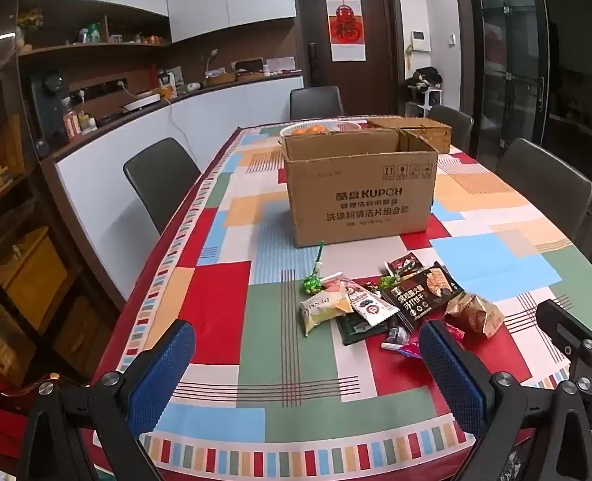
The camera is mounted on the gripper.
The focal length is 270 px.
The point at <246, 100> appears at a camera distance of 77 inches.
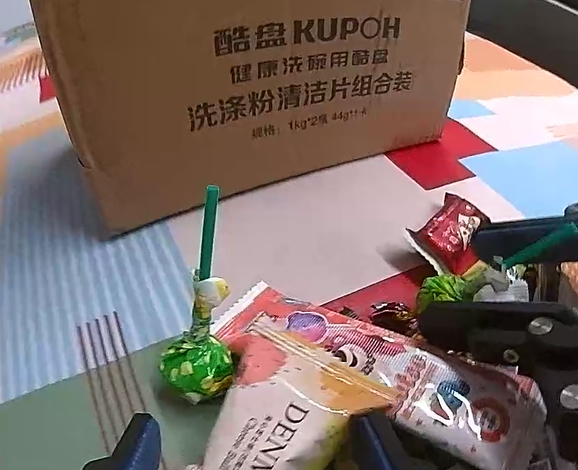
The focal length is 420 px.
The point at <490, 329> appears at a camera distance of 5 inches.
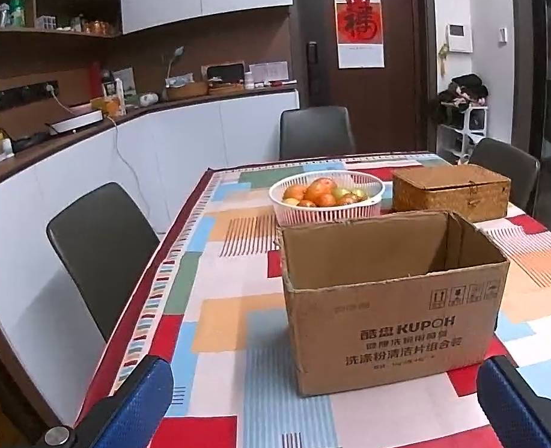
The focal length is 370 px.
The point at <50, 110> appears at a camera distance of 65 inches.
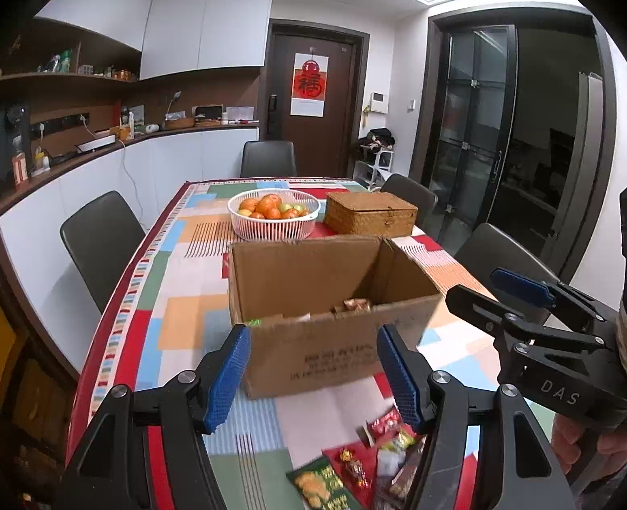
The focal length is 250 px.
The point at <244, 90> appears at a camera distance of 70 inches.
